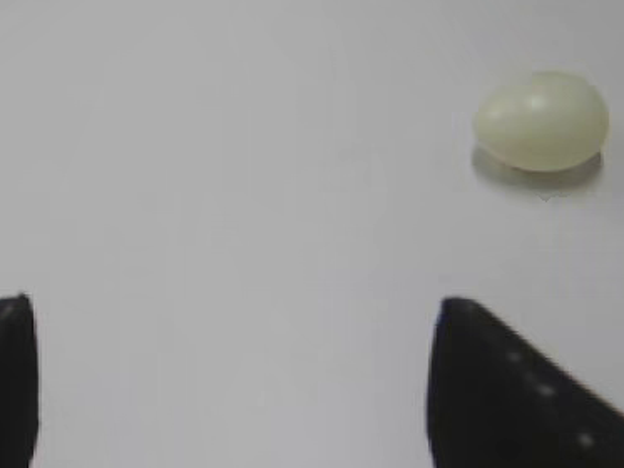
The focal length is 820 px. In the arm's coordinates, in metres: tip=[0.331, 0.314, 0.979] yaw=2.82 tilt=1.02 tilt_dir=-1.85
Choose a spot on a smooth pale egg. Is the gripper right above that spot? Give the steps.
Smooth pale egg: at (541, 119)
Going straight down, the gripper lands: below the picture
Gap right in the picture ≈ 0.127 m
Gap up in the picture ≈ 0.177 m
Picture right, in the arm's axes = (cos(yaw), sin(yaw)) = (cos(2.82), sin(2.82)) = (-0.949, 0.316)
Picture up, in the arm's axes = (-sin(yaw), cos(yaw)) = (-0.316, -0.949)
Move = gap right · picture right + gap up · picture up = 0.127 · (-0.949, 0.316) + 0.177 · (-0.316, -0.949) = (-0.176, -0.128) m
New position = tip + move = (0.331, 0.314) + (-0.176, -0.128) = (0.155, 0.186) m
Distance to move = √((-0.176)² + (-0.128)²) = 0.218 m
Lined up (within 0.02 m)? 0.218 ≥ 0.02, so no
